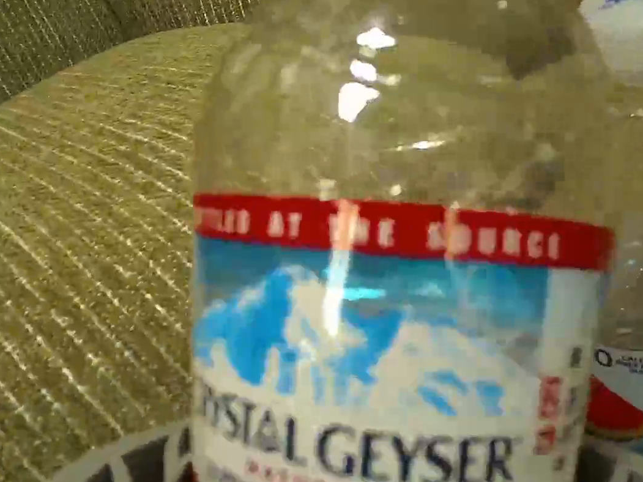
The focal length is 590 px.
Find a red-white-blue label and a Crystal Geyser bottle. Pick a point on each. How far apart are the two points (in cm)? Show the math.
Red-white-blue label: pixel (392, 358), depth ~ 6.9 cm
Crystal Geyser bottle: pixel (403, 248), depth ~ 6.9 cm
Gap across the image ~ 1.3 cm
Depth gap = 6.9 - 6.9 = 0.0 cm
Total distance = sqrt(gap across the image**2 + depth gap**2) = sqrt(1.3**2 + 0.0**2) = 1.3 cm
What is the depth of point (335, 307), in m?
0.070
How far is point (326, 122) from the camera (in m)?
0.081
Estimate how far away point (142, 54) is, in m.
0.346
